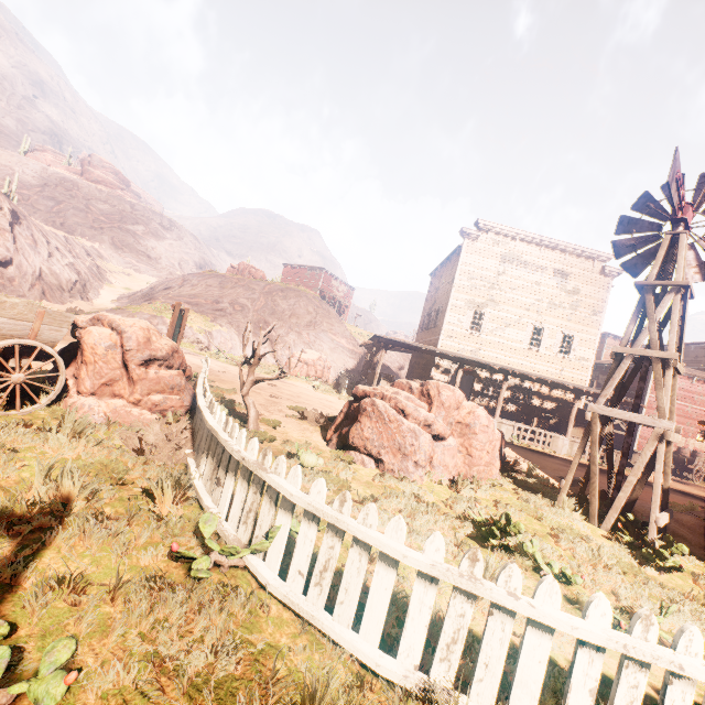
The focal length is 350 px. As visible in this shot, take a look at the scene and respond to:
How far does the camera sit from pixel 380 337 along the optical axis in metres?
19.4

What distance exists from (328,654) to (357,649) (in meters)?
0.20

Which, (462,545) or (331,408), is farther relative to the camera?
(331,408)

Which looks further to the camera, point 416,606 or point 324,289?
point 324,289

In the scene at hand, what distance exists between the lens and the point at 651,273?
7883 mm

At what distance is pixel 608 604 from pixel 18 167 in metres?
77.7

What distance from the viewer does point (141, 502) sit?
362cm

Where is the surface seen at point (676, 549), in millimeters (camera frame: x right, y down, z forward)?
(5565, 3373, 6047)

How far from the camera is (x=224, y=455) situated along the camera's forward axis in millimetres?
3906

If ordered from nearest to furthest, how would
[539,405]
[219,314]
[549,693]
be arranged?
[549,693], [539,405], [219,314]

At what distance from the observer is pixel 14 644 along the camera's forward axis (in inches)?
77.7

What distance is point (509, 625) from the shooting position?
2.21 m

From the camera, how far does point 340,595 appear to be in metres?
2.60

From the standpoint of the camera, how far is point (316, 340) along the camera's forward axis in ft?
111

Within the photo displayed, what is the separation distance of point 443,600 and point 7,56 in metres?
127

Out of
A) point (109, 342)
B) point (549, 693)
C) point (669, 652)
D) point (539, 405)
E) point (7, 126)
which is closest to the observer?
point (669, 652)

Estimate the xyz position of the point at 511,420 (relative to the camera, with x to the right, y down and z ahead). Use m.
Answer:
(9.81, 4.18, 21.73)

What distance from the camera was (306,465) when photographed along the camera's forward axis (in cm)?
616

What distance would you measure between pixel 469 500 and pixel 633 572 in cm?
255

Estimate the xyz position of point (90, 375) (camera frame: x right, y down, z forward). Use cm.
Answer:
(-433, 37, 584)

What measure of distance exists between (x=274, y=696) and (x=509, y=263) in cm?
2460

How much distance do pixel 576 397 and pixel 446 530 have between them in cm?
1748

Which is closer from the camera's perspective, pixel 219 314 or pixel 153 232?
pixel 219 314
